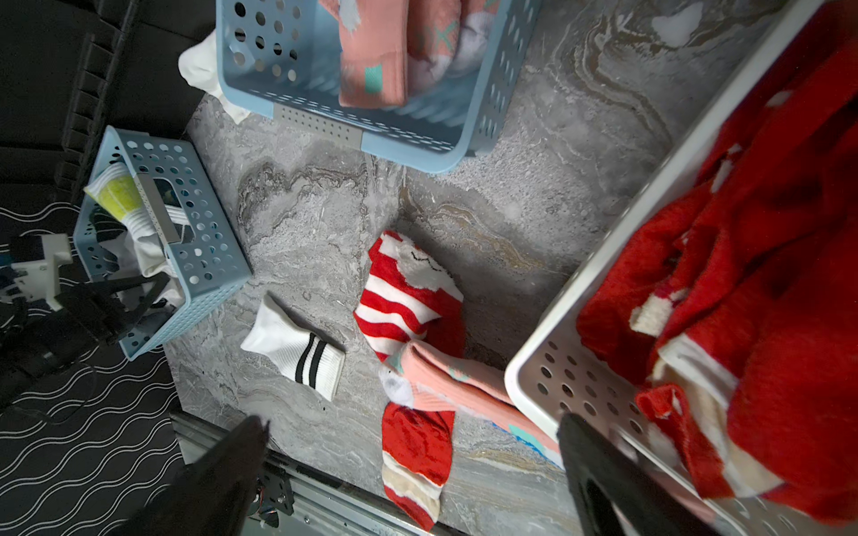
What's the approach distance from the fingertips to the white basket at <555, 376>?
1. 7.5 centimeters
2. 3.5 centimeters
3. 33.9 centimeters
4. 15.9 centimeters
1
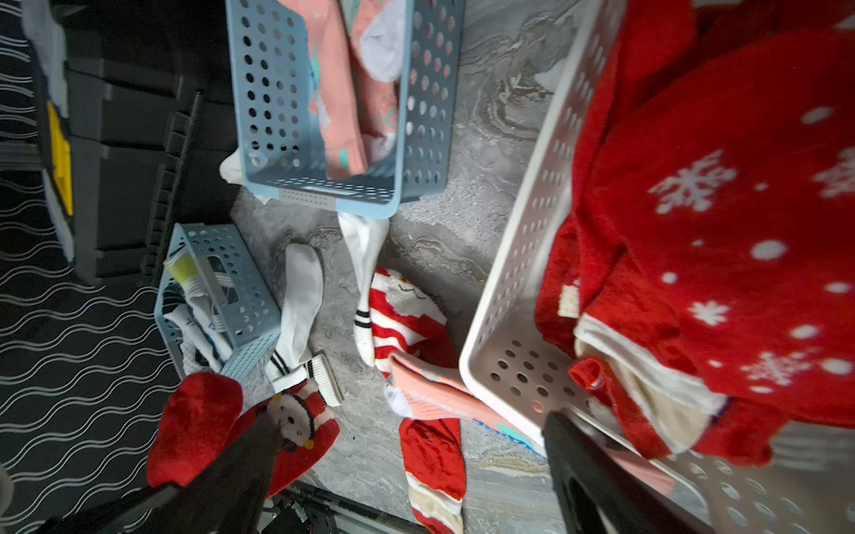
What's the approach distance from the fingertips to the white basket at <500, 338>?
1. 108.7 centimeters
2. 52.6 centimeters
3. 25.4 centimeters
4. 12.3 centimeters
4
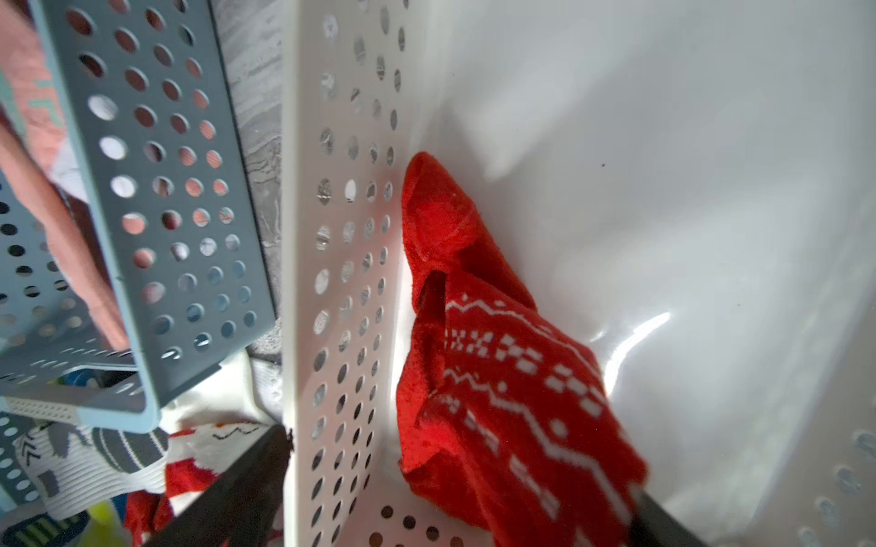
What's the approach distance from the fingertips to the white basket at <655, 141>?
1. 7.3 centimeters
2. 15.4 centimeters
1
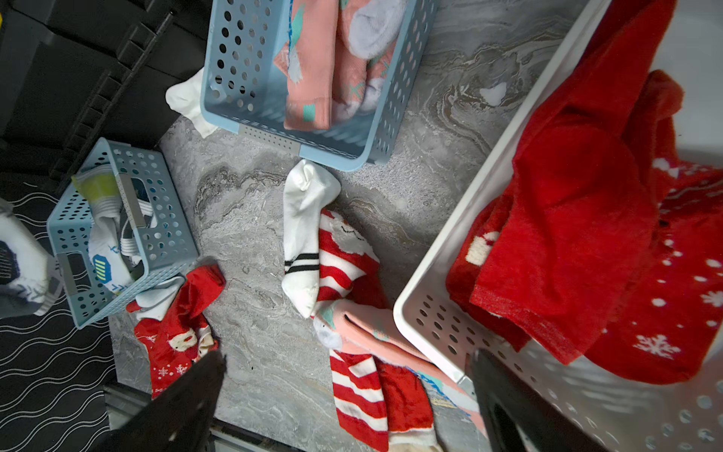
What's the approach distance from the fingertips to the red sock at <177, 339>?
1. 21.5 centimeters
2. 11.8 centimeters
1
